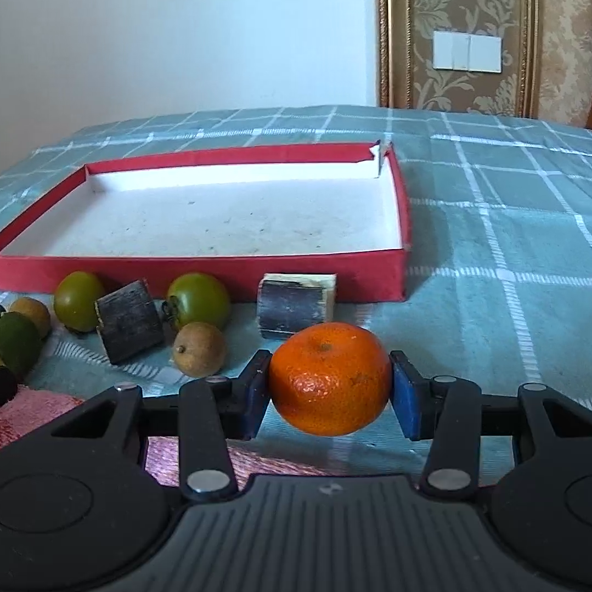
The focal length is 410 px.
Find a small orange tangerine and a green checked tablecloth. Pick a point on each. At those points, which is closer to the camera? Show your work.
Small orange tangerine: pixel (330, 378), depth ≈ 11.6 cm
Green checked tablecloth: pixel (553, 247), depth ≈ 27.7 cm
Compare the depths: 11.6 < 27.7
Answer: small orange tangerine
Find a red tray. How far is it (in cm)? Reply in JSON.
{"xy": [204, 265], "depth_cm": 21.5}
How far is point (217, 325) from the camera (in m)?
0.204
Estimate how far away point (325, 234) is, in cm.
29.9
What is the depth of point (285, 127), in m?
0.574
